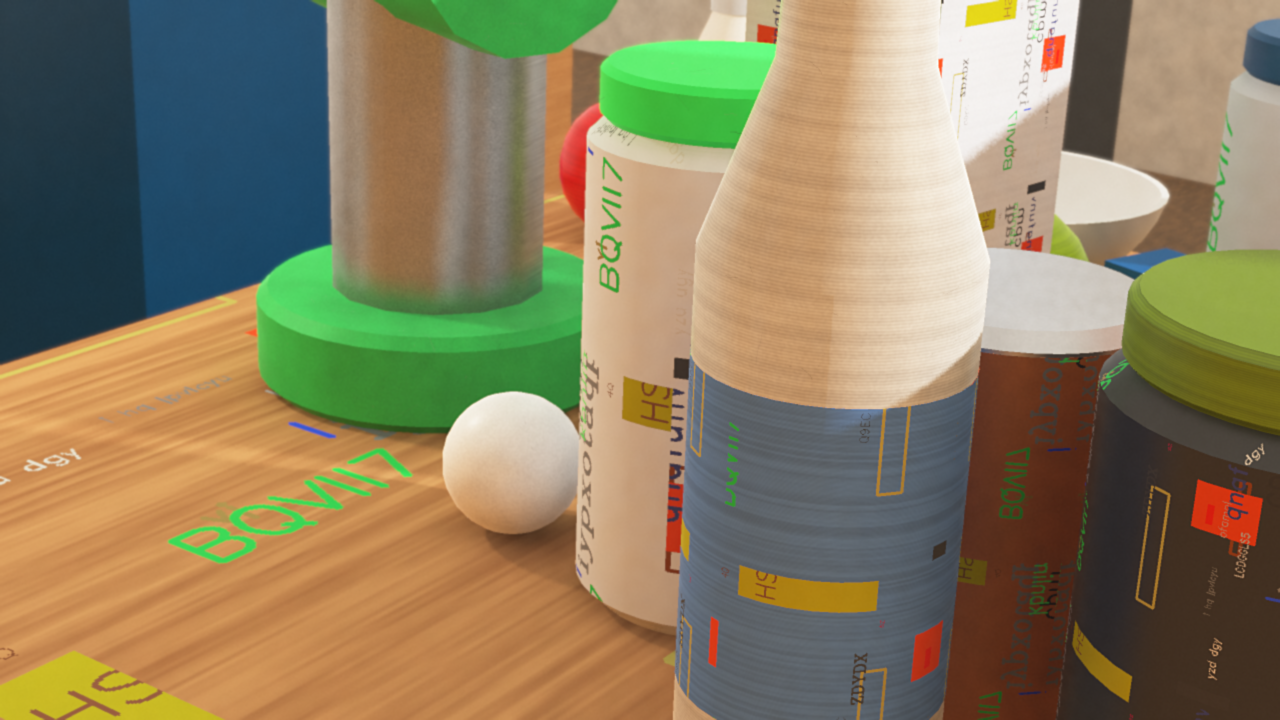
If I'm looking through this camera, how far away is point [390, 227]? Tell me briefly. Depth: 650 millimetres.
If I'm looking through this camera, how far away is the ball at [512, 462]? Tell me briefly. Depth: 551 millimetres.
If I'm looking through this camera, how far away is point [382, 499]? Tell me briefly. Depth: 596 millimetres.
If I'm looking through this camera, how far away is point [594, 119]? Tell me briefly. Depth: 852 millimetres.
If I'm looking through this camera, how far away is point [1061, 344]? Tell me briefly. Depth: 428 millimetres.
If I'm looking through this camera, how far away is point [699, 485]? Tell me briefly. Depth: 391 millimetres.
